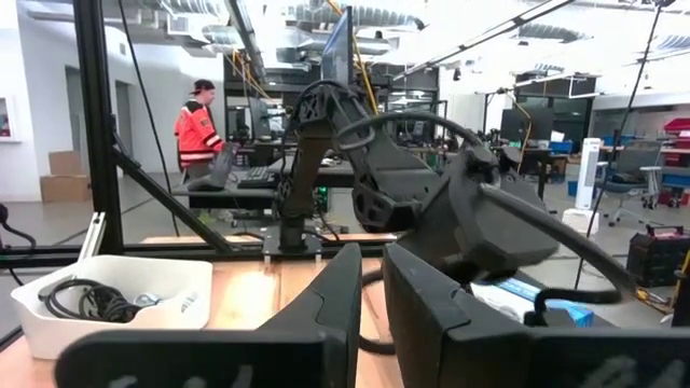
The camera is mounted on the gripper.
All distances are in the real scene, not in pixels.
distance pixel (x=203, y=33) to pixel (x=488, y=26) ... 378cm
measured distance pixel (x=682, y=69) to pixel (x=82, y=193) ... 801cm
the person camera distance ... 358cm
